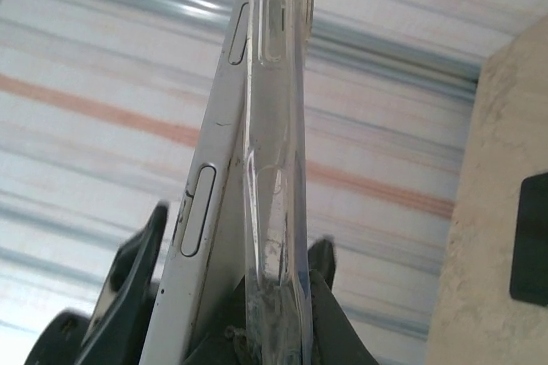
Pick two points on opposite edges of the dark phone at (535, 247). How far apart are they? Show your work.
Real size ≈ 14.4 cm
Endpoints: (529, 302), (543, 174)
Size in pixels = sqrt((543 - 529)^2 + (302 - 174)^2) = 129 px
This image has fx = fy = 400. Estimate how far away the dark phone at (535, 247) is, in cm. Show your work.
Distance from the camera = focal length * real size / size in pixels = 400 * 14.4 / 129 = 44.7 cm
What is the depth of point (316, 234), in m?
0.721
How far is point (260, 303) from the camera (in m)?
0.072
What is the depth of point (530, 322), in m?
0.420
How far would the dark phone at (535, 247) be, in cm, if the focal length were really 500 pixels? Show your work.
Distance from the camera = focal length * real size / size in pixels = 500 * 14.4 / 129 = 55.8 cm
